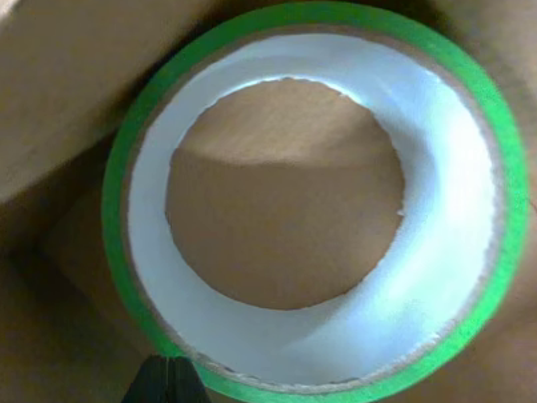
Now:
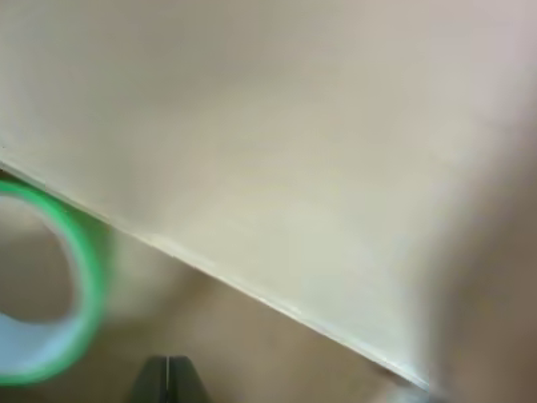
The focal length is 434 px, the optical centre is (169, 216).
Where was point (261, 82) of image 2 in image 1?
out of view
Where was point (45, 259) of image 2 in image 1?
[279, 249]
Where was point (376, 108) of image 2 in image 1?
out of view
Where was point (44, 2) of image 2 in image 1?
out of view
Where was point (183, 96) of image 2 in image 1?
out of view
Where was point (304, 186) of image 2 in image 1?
out of view
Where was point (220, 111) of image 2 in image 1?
out of view
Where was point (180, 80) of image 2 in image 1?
out of view
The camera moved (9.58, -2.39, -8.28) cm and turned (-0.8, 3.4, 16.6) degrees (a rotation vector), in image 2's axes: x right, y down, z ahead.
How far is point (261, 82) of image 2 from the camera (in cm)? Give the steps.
Match in image 1: out of view, so can't triangulate
Estimated depth ≈ 11.6 cm
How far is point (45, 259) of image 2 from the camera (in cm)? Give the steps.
Match in image 1: (279, 249)
Lens distortion: small
Without the rotation = (279, 249) rotated by (0.8, -3.4, -16.6) degrees = (256, 214)
Parallax in x = 256 − 45 = 211 px
Pixels from centre = 256 − 169 = 87 px
Depth = (focal length × move right − pixels from centre × move ahead) ÷ parallax = (434 × 9.58 − 87 × (-8.28)) ÷ 211 = (4157.72 − (-720.36)) ÷ 211 = 4878.08 ÷ 211 = 23.1 cm
